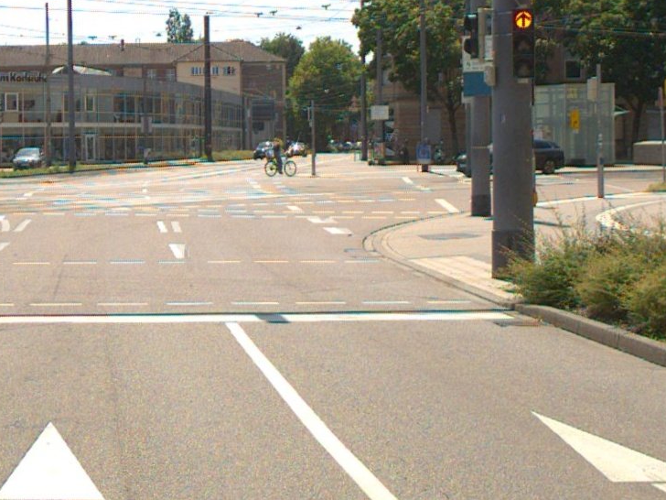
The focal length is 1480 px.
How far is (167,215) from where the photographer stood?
108ft

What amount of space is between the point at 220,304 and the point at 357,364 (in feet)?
14.3

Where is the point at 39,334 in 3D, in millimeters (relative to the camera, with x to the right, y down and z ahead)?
(-2495, 699, 12505)

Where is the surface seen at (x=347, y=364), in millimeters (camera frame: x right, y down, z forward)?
(95, 809, 11146)

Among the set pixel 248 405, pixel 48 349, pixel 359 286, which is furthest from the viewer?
pixel 359 286

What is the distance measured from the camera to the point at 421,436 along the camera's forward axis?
849cm

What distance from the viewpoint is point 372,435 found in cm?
835

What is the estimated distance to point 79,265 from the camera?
20360 millimetres

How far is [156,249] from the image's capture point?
23.7m

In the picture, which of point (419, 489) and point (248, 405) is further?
point (248, 405)

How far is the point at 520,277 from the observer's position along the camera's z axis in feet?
50.8

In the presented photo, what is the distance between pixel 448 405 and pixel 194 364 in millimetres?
2426

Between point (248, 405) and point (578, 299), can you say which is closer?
point (248, 405)

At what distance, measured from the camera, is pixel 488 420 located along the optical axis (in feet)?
29.4

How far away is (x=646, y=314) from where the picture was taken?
12.7 metres

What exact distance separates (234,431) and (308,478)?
1.22 metres

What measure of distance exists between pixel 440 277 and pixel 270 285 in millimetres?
2494

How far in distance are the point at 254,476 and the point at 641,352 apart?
18.3ft

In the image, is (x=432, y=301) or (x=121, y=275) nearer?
(x=432, y=301)

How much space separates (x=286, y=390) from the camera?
9.93 m

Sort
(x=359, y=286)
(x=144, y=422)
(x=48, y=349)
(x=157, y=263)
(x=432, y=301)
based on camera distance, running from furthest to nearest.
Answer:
(x=157, y=263)
(x=359, y=286)
(x=432, y=301)
(x=48, y=349)
(x=144, y=422)

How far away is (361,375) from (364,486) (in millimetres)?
3617

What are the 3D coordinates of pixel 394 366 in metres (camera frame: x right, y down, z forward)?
(0.44, 0.81, 11.02)
